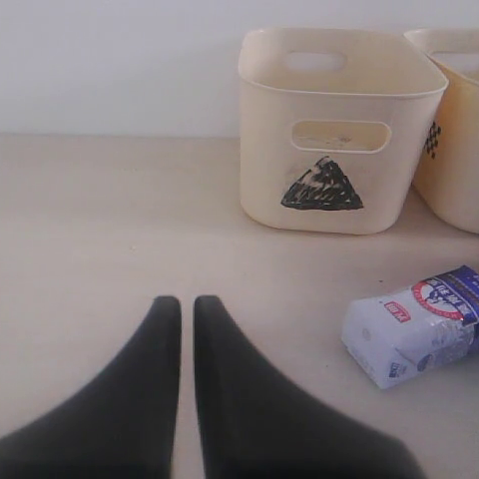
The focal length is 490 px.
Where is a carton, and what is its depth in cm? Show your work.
Position in the image: (427, 323)
Edges: (413, 285), (445, 364)
Apparent size = √((445 − 413)² + (364 − 285)²) = 85 px
True size ≈ 5.7 cm
Distance = focal length × true size ÷ apparent size = 490 × 5.7 ÷ 85 = 32.9 cm
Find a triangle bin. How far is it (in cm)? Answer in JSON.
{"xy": [337, 131], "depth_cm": 52.1}
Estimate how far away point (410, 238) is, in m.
0.49
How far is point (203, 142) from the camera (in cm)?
68.7
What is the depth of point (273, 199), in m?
0.47
